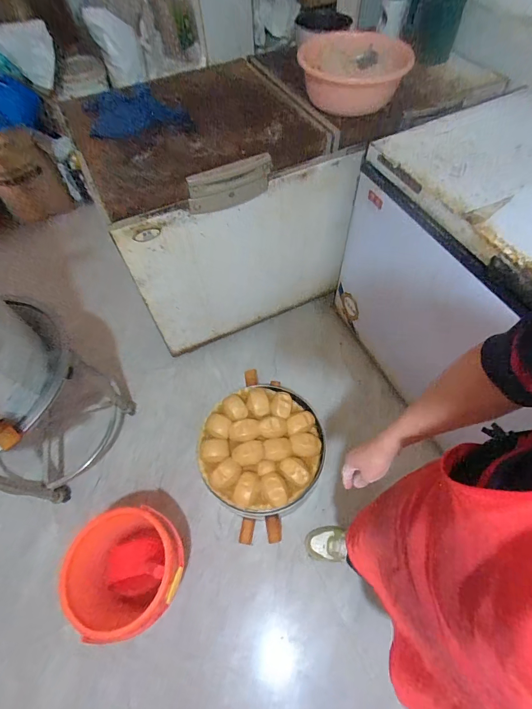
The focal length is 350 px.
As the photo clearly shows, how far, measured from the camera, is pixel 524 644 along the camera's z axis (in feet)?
0.777

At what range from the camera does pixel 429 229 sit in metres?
0.946

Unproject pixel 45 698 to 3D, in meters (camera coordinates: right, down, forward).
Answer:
(-0.640, 0.999, 1.022)

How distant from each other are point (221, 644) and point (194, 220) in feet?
4.383

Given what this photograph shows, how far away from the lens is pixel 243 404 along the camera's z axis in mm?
1272

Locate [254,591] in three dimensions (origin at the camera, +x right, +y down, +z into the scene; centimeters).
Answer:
(-3.7, 79.9, 118.6)

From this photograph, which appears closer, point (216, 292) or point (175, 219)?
point (175, 219)

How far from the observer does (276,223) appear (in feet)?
4.097

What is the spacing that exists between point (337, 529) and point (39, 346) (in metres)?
1.122

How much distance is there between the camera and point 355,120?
1097 mm

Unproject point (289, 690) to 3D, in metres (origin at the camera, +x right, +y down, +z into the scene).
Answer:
(0.072, 1.019, 1.068)

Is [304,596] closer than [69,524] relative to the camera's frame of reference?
Yes

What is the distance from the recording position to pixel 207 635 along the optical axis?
3.697 feet

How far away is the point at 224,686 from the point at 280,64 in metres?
1.985

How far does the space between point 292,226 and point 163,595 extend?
49.22 inches

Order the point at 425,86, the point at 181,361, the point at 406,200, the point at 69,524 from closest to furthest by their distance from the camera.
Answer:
the point at 406,200
the point at 425,86
the point at 69,524
the point at 181,361

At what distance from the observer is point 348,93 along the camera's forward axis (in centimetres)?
101.6

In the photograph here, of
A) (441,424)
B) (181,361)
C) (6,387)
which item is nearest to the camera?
(441,424)

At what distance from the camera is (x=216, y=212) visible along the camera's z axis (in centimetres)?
109.1

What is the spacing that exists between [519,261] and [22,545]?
182.1 centimetres

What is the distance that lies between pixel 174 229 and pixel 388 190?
0.645 meters

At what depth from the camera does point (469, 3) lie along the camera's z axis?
1.033m

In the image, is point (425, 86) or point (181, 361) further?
point (181, 361)
